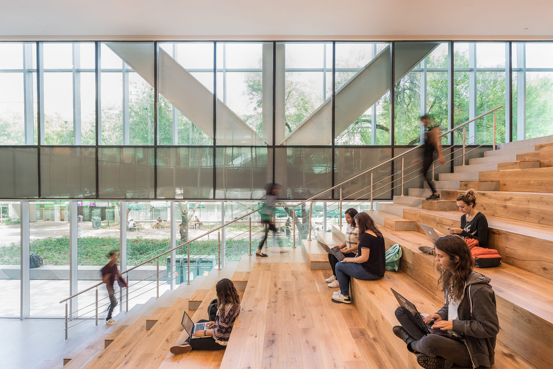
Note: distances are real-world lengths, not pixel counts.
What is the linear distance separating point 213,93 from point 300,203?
3.69 m

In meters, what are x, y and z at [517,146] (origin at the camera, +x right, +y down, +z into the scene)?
(4.99, -0.78, 5.53)

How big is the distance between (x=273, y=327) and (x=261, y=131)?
186 inches

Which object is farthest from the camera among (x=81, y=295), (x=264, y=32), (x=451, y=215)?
(x=81, y=295)

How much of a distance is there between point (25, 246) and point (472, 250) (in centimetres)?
1010

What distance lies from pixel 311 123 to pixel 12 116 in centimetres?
760

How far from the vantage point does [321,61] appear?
6.65 metres

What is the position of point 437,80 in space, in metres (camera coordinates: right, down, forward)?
(3.97, -2.56, 6.57)

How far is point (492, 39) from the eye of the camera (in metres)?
6.48

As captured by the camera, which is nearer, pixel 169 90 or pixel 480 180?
pixel 480 180

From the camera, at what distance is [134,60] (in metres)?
6.65

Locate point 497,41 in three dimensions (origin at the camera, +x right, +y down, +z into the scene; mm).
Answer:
(5398, -3487, 6523)

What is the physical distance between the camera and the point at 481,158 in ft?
19.6

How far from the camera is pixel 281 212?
6.96 m

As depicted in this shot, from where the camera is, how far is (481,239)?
9.34 feet

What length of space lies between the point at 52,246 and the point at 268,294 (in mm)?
7026

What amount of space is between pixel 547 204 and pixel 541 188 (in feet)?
2.62

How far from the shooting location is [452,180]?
557 centimetres

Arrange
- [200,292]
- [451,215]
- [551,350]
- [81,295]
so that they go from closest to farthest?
[551,350] → [451,215] → [200,292] → [81,295]

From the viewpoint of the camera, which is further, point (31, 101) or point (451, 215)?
point (31, 101)

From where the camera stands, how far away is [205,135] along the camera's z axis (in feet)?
21.9

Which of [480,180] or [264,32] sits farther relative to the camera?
[264,32]

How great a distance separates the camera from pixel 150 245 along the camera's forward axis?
25.4ft
